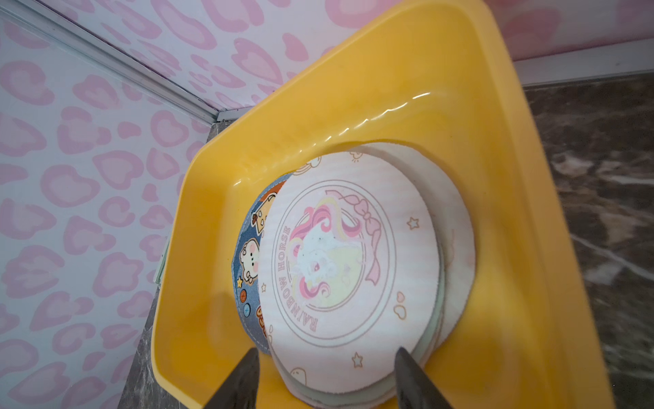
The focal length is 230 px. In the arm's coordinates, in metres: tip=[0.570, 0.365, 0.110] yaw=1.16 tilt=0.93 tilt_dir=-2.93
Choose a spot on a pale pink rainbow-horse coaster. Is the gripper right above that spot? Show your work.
Pale pink rainbow-horse coaster: at (349, 269)
Spot straight below the gripper: (394, 310)
Offset right in the image ≈ -0.033 m
Offset up in the image ≈ 0.024 m
Image right, in the arm's axes = (cos(yaw), sin(yaw)) = (cos(1.16), sin(1.16)) = (0.399, 0.917)
Image up, in the arm's axes = (-sin(yaw), cos(yaw)) = (-0.917, 0.399)
Move = offset right · image right + offset up · image up = -0.033 · (0.399, 0.917) + 0.024 · (-0.917, 0.399) = (-0.035, -0.021) m
New position = tip + move = (0.570, 0.365) + (-0.035, -0.021) = (0.535, 0.344) m
Distance to move = √((-0.035)² + (-0.021)²) = 0.041 m
Lined up (within 0.02 m)? 0.041 ≥ 0.02, so no
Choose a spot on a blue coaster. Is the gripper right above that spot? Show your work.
Blue coaster: at (248, 254)
Spot straight below the gripper: (394, 310)
Offset right in the image ≈ -0.186 m
Offset up in the image ≈ 0.039 m
Image right, in the arm's axes = (cos(yaw), sin(yaw)) = (cos(1.16), sin(1.16)) = (0.399, 0.917)
Image up, in the arm's axes = (-sin(yaw), cos(yaw)) = (-0.917, 0.399)
Move = offset right · image right + offset up · image up = -0.186 · (0.399, 0.917) + 0.039 · (-0.917, 0.399) = (-0.110, -0.155) m
New position = tip + move = (0.570, 0.365) + (-0.110, -0.155) = (0.460, 0.210) m
Distance to move = √((-0.110)² + (-0.155)²) = 0.190 m
Lined up (within 0.02 m)? 0.190 ≥ 0.02, so no
